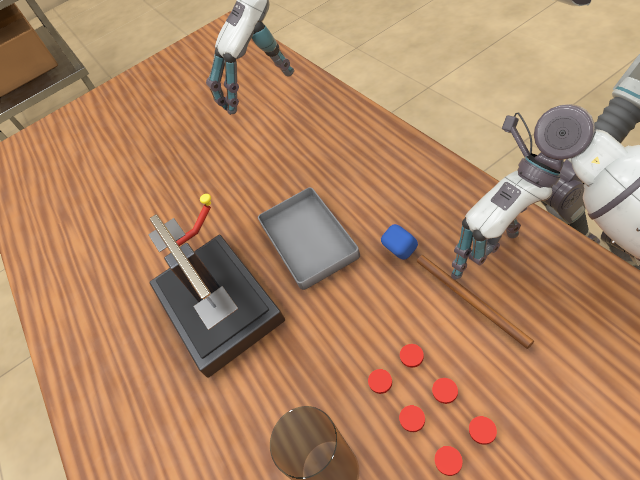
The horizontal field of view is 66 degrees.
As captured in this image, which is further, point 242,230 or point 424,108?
point 424,108

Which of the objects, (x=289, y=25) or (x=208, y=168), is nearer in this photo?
(x=208, y=168)

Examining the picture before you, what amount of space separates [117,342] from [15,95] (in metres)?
2.05

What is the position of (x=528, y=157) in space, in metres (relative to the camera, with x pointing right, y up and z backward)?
(0.332, 0.132, -0.787)

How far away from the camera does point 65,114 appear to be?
160.8 centimetres

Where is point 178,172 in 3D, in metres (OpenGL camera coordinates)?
(-0.371, 0.177, -1.295)

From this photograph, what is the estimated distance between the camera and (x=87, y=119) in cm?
155.8

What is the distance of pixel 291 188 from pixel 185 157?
0.35 metres

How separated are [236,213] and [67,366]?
18.70 inches

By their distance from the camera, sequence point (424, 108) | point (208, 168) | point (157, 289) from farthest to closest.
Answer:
point (424, 108)
point (208, 168)
point (157, 289)

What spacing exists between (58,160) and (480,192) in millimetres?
1194

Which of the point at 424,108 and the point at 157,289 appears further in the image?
the point at 424,108

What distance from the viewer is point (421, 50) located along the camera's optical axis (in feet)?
8.84

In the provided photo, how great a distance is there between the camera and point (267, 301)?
93.7cm

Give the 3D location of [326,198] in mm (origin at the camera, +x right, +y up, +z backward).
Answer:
(15, 94, -1118)

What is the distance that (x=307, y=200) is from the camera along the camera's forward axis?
1.12m

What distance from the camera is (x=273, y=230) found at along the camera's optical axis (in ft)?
3.58

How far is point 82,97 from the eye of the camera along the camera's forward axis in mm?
1649

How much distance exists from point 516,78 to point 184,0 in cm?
264.2

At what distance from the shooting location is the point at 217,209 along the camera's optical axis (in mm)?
1178

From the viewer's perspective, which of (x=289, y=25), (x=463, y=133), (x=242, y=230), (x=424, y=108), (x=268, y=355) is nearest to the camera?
(x=268, y=355)

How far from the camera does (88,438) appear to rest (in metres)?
0.90

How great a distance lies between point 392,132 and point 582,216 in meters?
0.71
